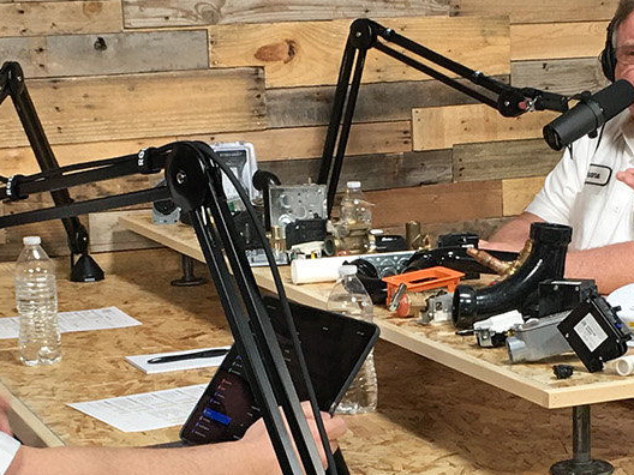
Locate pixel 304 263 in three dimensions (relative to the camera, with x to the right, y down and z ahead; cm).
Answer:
(-2, 5, 309)

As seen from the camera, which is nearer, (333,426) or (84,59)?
(333,426)

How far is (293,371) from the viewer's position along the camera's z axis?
235 cm

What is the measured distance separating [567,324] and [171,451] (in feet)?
1.95

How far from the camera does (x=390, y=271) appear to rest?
2822mm

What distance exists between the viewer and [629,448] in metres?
2.27

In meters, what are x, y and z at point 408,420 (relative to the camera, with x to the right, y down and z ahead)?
(0.16, 0.31, 2.51)

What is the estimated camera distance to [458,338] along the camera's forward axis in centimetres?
235

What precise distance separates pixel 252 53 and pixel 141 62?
1.05ft

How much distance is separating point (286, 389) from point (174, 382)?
1.26m

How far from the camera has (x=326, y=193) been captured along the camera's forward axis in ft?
12.0

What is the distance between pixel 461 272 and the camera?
280 centimetres

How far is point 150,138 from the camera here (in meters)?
4.15

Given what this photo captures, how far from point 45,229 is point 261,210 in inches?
33.1

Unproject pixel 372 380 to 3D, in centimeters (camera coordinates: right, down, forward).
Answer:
(10, 25, 258)

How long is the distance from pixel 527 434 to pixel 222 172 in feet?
3.29

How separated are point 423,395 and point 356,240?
69cm

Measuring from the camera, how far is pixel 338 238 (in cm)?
333

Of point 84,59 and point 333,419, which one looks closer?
point 333,419

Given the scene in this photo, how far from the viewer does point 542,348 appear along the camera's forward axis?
2.16 metres
